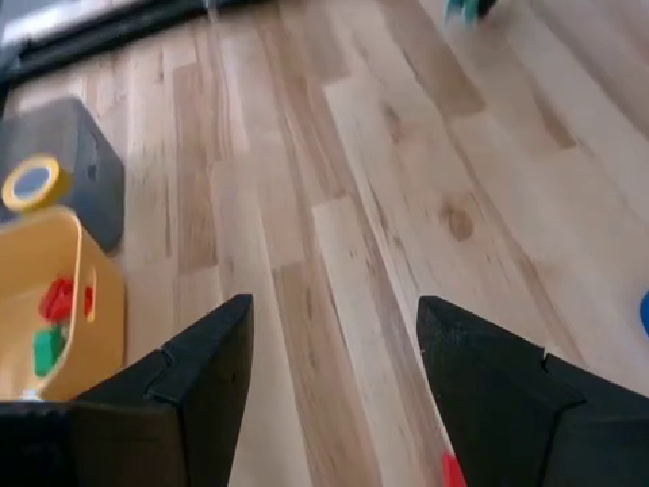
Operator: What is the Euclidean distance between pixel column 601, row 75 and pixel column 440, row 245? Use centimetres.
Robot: 22 cm
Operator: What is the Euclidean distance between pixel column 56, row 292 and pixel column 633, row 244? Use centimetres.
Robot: 46 cm
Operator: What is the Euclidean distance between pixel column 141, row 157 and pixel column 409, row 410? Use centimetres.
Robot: 37 cm
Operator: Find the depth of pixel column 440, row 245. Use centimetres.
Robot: 35 cm
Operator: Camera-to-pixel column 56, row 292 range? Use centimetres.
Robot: 37 cm
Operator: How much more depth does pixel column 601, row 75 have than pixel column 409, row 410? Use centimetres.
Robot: 11 cm
